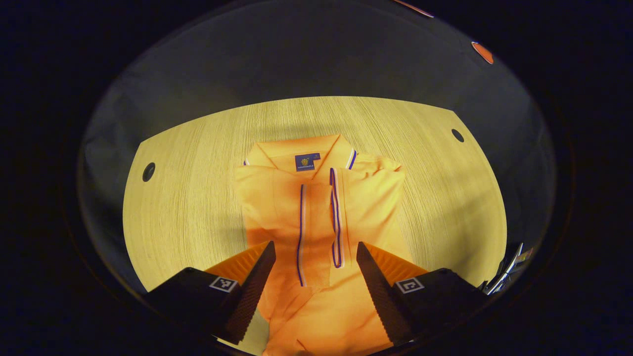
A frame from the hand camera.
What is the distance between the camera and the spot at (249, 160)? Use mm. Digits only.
247
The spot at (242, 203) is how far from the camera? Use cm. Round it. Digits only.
22
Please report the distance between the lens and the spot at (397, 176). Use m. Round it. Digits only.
0.24
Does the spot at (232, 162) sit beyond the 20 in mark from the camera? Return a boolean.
false
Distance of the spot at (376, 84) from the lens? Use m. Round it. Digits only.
0.30
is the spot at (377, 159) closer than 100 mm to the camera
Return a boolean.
false
